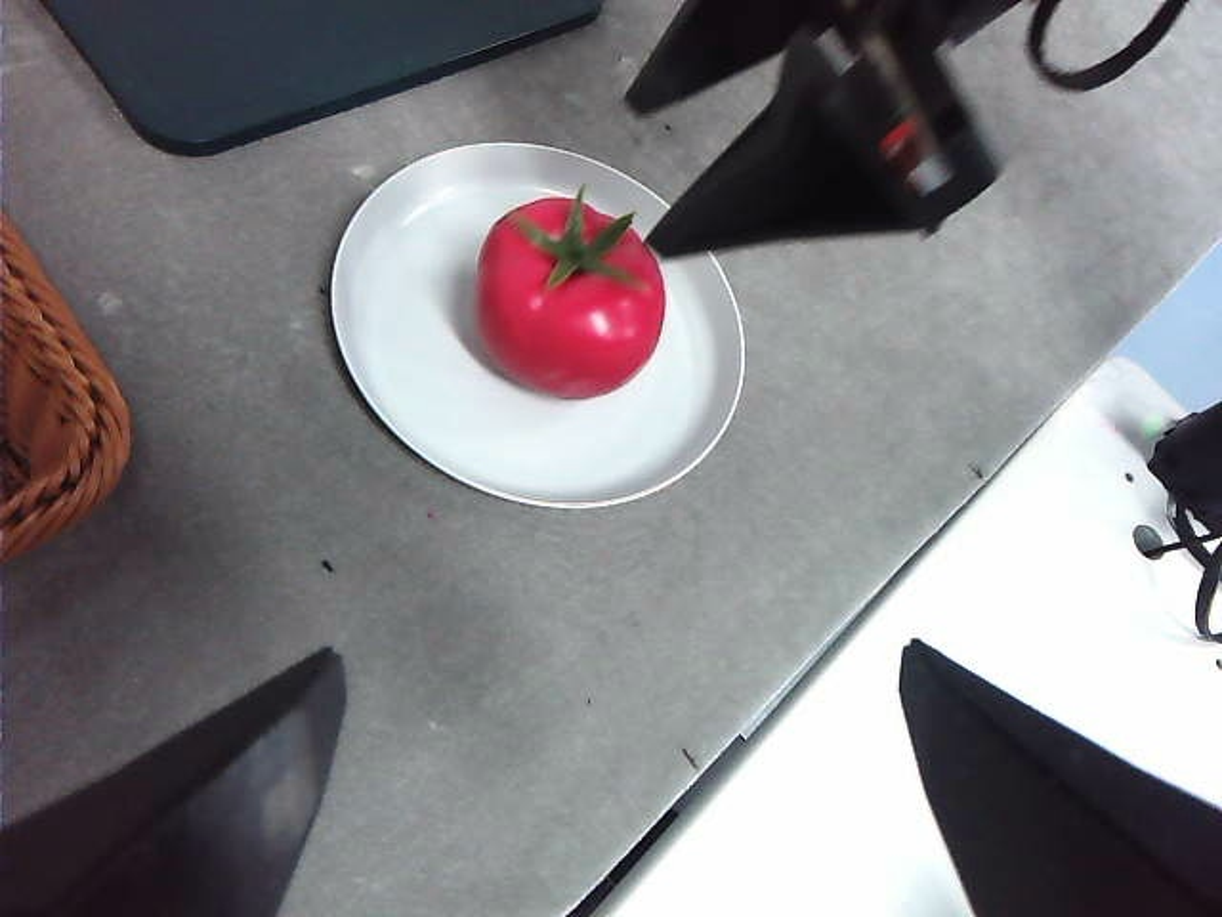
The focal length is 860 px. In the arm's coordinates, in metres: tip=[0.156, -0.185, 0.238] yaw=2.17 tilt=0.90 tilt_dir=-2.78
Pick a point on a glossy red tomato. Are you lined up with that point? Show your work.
Glossy red tomato: at (569, 300)
Where the gripper would land if lowered straight down: (457, 836)
Error right in the image ≈ 0.018 m
Error up in the image ≈ 0.185 m
Image right, in the arm's axes = (cos(yaw), sin(yaw)) = (cos(2.17), sin(2.17)) = (-0.564, 0.826)
Image up, in the arm's axes = (-sin(yaw), cos(yaw)) = (-0.826, -0.564)
Move = error right * image right + error up * image up = 0.018 * (-0.564, 0.826) + 0.185 * (-0.826, -0.564) = (-0.163, -0.089) m
Target = tip + move = (0.156, -0.185) + (-0.163, -0.089) = (-0.007, -0.274) m
Length of the move = sqrt((-0.163)^2 + (-0.089)^2) = 0.186 m
Lined up (within 0.02 m)? 0.186 >= 0.02, so no
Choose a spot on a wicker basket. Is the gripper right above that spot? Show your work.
Wicker basket: at (48, 411)
Where the gripper would land if lowered straight down: (457, 836)
Error right in the image ≈ -0.143 m
Error up in the image ≈ 0.111 m
Image right, in the arm's axes = (cos(yaw), sin(yaw)) = (cos(2.17), sin(2.17)) = (-0.564, 0.826)
Image up, in the arm's axes = (-sin(yaw), cos(yaw)) = (-0.826, -0.564)
Move = error right * image right + error up * image up = -0.143 * (-0.564, 0.826) + 0.111 * (-0.826, -0.564) = (-0.011, -0.181) m
Target = tip + move = (0.156, -0.185) + (-0.011, -0.181) = (0.145, -0.366) m
Length of the move = sqrt((-0.011)^2 + (-0.181)^2) = 0.181 m
Lined up (within 0.02 m)? 0.181 >= 0.02, so no
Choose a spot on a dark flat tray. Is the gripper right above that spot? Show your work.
Dark flat tray: at (287, 58)
Where the gripper would land if lowered straight down: (457, 836)
Error right in the image ≈ -0.112 m
Error up in the image ≈ 0.326 m
Image right, in the arm's axes = (cos(yaw), sin(yaw)) = (cos(2.17), sin(2.17)) = (-0.564, 0.826)
Image up, in the arm's axes = (-sin(yaw), cos(yaw)) = (-0.826, -0.564)
Move = error right * image right + error up * image up = -0.112 * (-0.564, 0.826) + 0.326 * (-0.826, -0.564) = (-0.206, -0.276) m
Target = tip + move = (0.156, -0.185) + (-0.206, -0.276) = (-0.050, -0.461) m
Length of the move = sqrt((-0.206)^2 + (-0.276)^2) = 0.344 m
Lined up (within 0.02 m)? 0.344 >= 0.02, so no
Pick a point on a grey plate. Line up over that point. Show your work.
Grey plate: at (440, 411)
Where the gripper would land if lowered straight down: (457, 836)
Error right in the image ≈ -0.024 m
Error up in the image ≈ 0.160 m
Image right, in the arm's axes = (cos(yaw), sin(yaw)) = (cos(2.17), sin(2.17)) = (-0.564, 0.826)
Image up, in the arm's axes = (-sin(yaw), cos(yaw)) = (-0.826, -0.564)
Move = error right * image right + error up * image up = -0.024 * (-0.564, 0.826) + 0.160 * (-0.826, -0.564) = (-0.119, -0.110) m
Target = tip + move = (0.156, -0.185) + (-0.119, -0.110) = (0.037, -0.295) m
Length of the move = sqrt((-0.119)^2 + (-0.110)^2) = 0.162 m
Lined up before moving (within 0.02 m)? 0.162 >= 0.02, so no
